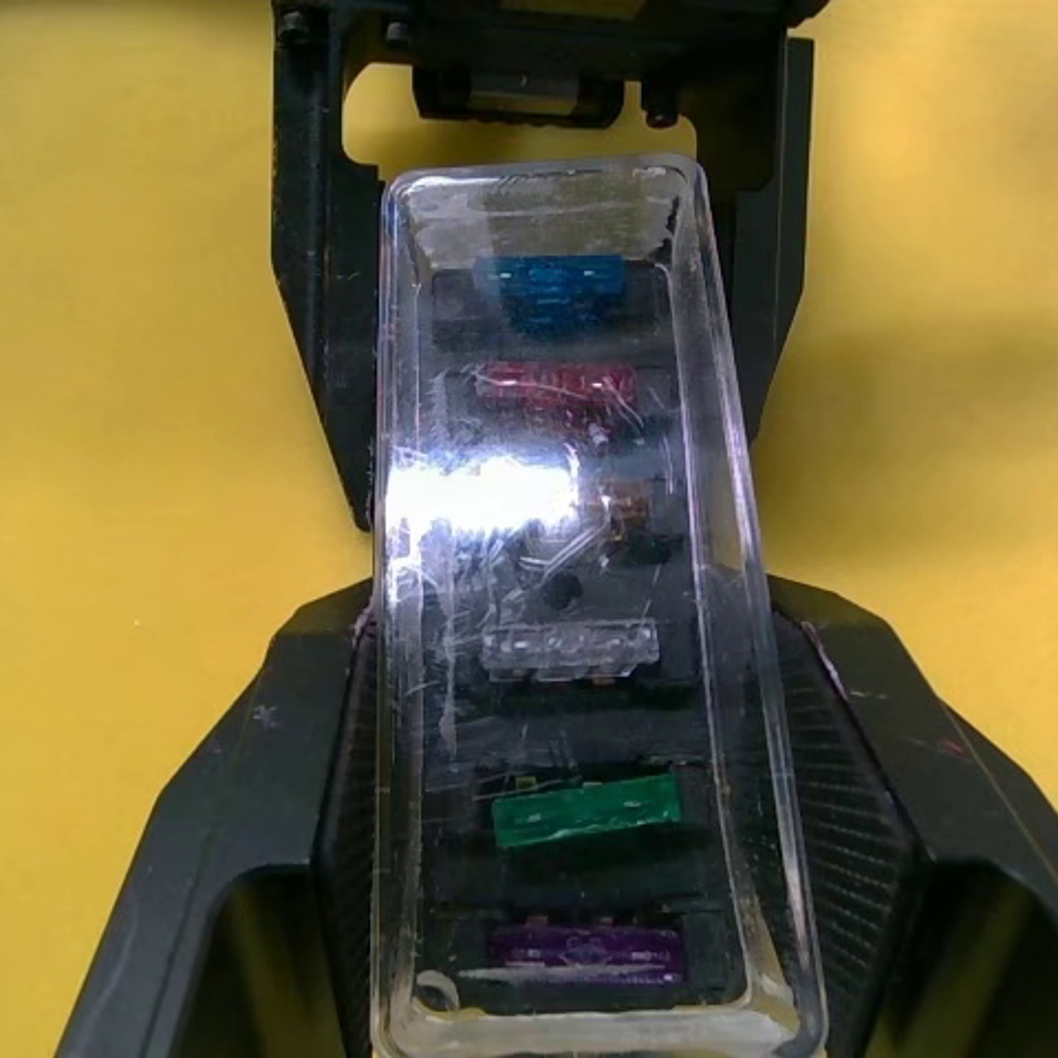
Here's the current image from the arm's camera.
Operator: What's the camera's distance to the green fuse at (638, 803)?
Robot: 8.3 centimeters
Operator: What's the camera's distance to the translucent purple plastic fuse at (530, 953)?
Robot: 7.9 centimeters
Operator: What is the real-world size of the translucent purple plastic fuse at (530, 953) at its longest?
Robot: 1.8 centimeters
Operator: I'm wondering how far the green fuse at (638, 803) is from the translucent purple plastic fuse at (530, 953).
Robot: 1.7 centimeters
